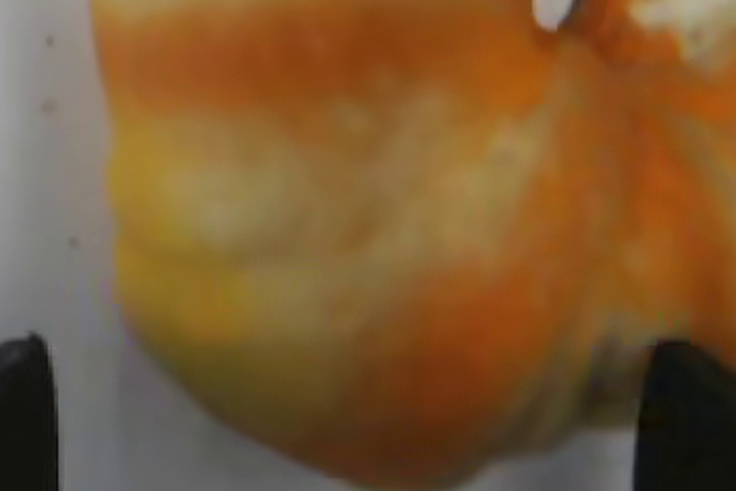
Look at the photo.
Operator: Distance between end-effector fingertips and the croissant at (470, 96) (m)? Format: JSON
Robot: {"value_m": 0.044}
